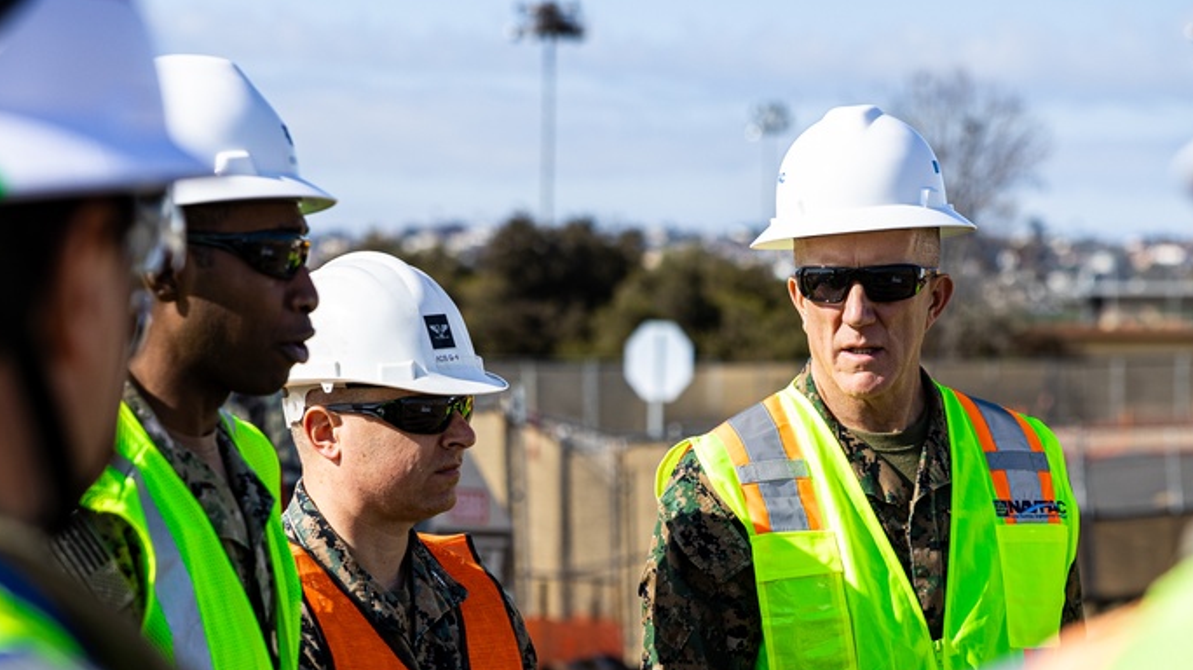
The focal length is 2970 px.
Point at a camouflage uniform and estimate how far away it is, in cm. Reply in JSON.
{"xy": [731, 646], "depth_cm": 322.0}
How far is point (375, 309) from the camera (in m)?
3.284
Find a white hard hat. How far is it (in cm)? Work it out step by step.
Location: (858, 180)
Edges: (778, 187), (940, 173)
Size in pixels = √((940 − 778)² + (187 − 173)²) = 163 px
True size ≈ 18.8 cm
Distance from the camera = focal length × true size / size in pixels = 2970 × 18.8 / 163 = 342.6 cm
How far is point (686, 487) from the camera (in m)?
3.265
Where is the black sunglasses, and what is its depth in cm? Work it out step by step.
Location: (865, 278)
Edges: (797, 285), (939, 273)
Size in pixels = √((939 − 797)² + (285 − 273)²) = 143 px
True size ≈ 16.2 cm
Distance from the camera = focal length × true size / size in pixels = 2970 × 16.2 / 143 = 336.5 cm
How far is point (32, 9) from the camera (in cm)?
188.0
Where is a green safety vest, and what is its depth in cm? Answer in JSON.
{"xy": [222, 622], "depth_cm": 264.4}
